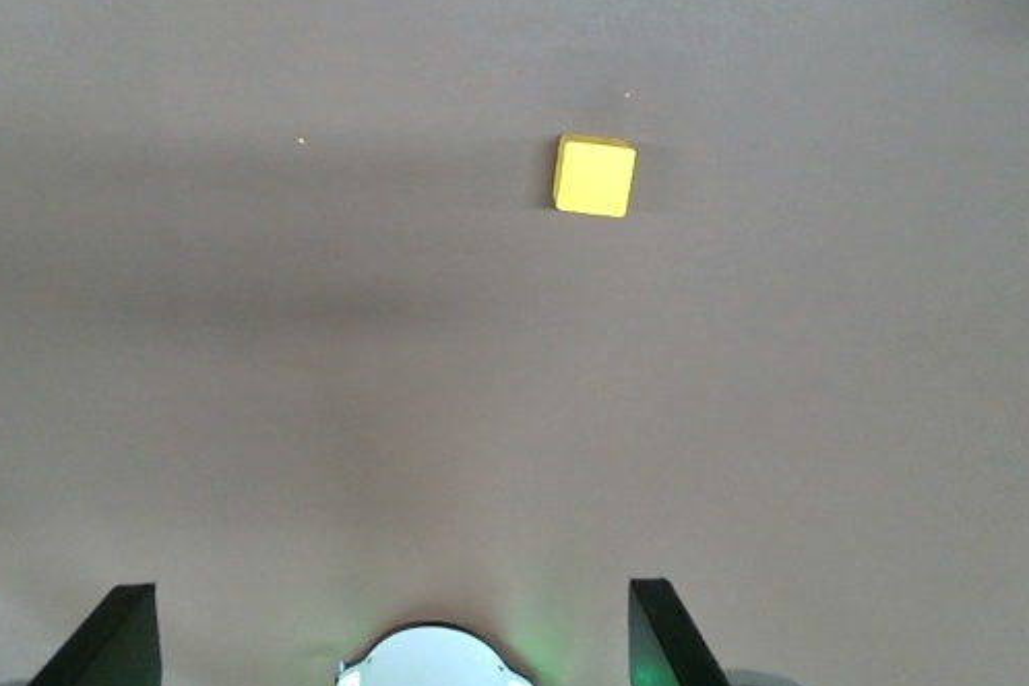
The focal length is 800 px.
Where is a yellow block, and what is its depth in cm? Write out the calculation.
Position in the image: (596, 166)
Edge pixels: (588, 214), (599, 136)
Size in the image = √((599 − 588)² + (214 − 136)²) = 79 px
True size ≈ 5.5 cm
Distance from the camera = focal length × true size ÷ size in the image = 800 × 5.5 ÷ 79 = 55.7 cm
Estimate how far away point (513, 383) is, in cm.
67.2
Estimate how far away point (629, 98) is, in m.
0.592
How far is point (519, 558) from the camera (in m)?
0.728
